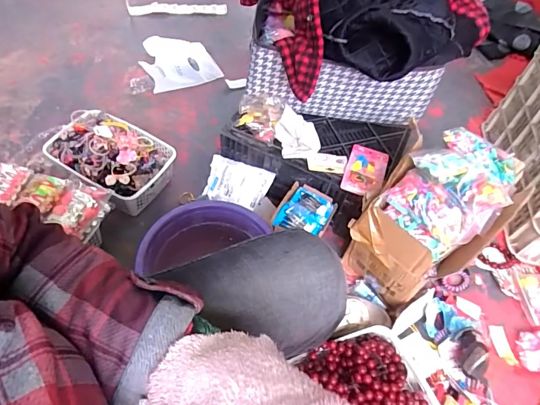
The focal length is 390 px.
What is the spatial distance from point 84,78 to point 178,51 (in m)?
0.34

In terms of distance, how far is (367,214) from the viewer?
29.09 inches

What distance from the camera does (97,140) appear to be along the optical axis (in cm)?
92.7

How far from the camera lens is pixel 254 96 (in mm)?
910

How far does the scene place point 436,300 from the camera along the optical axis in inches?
34.44

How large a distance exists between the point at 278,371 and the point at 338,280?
0.16m

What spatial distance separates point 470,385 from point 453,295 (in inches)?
7.28

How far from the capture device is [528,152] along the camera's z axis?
1016 mm

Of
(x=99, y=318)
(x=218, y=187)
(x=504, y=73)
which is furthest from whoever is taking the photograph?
(x=504, y=73)

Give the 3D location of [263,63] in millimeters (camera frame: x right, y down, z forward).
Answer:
(-16, -300, 824)

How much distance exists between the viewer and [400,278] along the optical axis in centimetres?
75.9

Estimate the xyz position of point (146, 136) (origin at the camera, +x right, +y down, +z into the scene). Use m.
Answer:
(-0.324, -0.173, 0.989)

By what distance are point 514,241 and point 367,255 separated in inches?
17.53

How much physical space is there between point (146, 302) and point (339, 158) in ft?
2.11

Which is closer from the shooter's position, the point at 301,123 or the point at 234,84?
the point at 301,123

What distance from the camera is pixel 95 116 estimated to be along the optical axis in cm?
99.3

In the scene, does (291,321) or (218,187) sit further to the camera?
(218,187)

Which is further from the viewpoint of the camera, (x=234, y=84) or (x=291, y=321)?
(x=234, y=84)

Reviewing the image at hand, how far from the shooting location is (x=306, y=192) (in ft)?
2.94

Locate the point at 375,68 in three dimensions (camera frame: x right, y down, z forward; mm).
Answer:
(191, -246, 721)

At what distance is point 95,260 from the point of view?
325mm

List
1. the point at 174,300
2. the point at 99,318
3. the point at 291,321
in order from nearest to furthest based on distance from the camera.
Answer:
1. the point at 99,318
2. the point at 174,300
3. the point at 291,321

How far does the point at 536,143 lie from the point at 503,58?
2.240 feet
